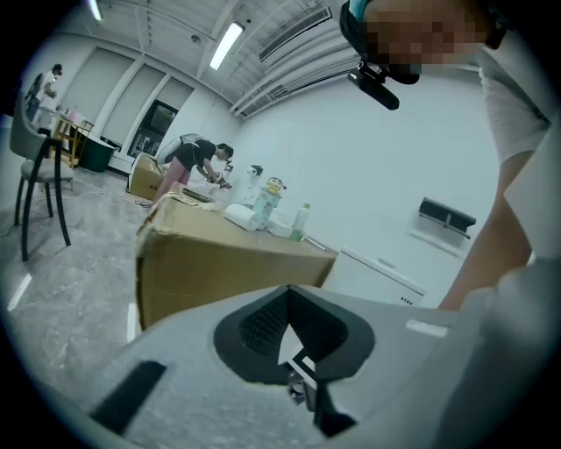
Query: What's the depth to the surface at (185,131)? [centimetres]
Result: Maybe 236.6 centimetres.
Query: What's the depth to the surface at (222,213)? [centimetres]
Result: Maybe 44.2 centimetres.
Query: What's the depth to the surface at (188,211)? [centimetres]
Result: Maybe 27.6 centimetres.
